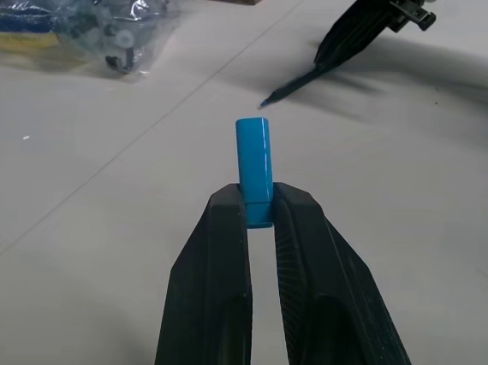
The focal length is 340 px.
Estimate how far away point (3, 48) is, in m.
0.480
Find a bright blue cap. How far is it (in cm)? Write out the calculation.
Position in the image: (252, 129)
Edges: (251, 118), (259, 228)
Size in the image = sqrt((259 - 251)**2 + (228 - 118)**2) = 110 px
Real size ~ 3.4 cm
Depth = focal length * real size / size in the image = 340 * 3.4 / 110 = 10.5 cm
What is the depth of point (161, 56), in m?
0.437
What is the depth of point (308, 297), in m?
0.060
